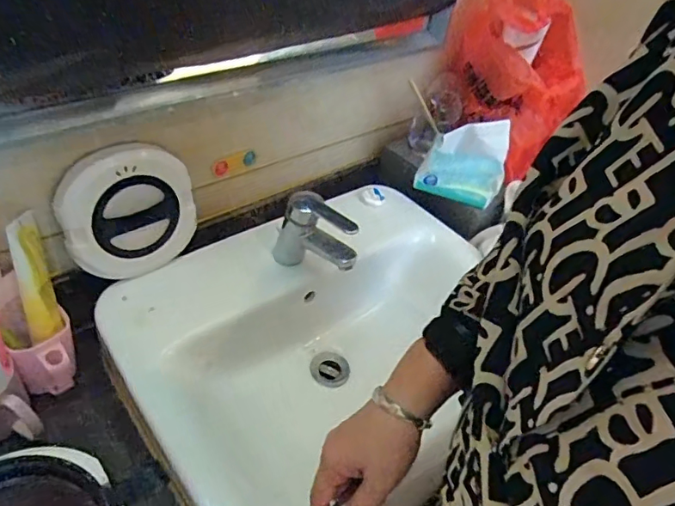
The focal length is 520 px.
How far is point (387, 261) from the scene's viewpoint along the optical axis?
0.82 metres

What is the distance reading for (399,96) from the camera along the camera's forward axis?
0.92 metres

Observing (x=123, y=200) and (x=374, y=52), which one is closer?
(x=123, y=200)

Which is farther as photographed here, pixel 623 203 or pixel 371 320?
pixel 371 320

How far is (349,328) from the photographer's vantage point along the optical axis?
0.80 meters

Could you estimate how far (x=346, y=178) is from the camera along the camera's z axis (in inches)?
37.68

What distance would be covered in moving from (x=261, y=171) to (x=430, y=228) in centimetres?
28.3

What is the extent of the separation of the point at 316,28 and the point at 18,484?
0.58 meters

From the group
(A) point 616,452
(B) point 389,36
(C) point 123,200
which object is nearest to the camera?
(A) point 616,452

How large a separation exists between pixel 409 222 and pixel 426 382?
1.393 ft

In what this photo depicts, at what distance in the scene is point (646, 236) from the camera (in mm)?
197

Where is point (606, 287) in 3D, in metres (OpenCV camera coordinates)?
(0.103, 0.013, 0.203)

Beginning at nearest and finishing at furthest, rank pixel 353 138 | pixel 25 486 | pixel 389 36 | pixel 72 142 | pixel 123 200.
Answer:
pixel 25 486
pixel 72 142
pixel 123 200
pixel 389 36
pixel 353 138

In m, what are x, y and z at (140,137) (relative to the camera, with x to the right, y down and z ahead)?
(-0.237, -0.140, 0.612)

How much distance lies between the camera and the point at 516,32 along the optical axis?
0.89m

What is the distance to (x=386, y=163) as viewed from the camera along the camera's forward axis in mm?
958

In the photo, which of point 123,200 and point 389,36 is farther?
point 389,36

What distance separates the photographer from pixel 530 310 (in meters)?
0.25

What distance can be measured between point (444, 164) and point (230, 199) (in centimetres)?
34.6

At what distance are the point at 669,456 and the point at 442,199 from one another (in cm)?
72.5

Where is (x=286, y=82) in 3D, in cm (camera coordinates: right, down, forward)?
(-6.9, -23.3, 69.4)

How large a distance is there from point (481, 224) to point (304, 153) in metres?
0.32

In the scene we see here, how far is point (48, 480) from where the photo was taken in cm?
41.8
